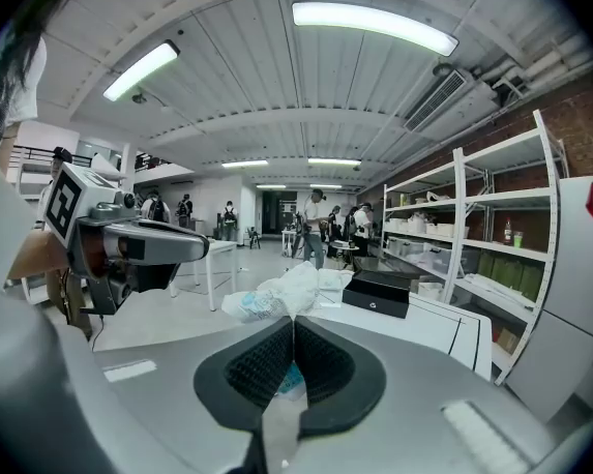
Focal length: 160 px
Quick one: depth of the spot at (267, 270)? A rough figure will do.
329 centimetres.
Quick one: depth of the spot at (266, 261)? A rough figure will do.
400 centimetres.
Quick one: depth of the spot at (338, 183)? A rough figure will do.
540 centimetres.
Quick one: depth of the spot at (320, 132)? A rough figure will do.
285 centimetres.
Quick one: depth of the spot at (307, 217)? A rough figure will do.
263 centimetres.
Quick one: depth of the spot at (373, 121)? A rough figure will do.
207 centimetres.
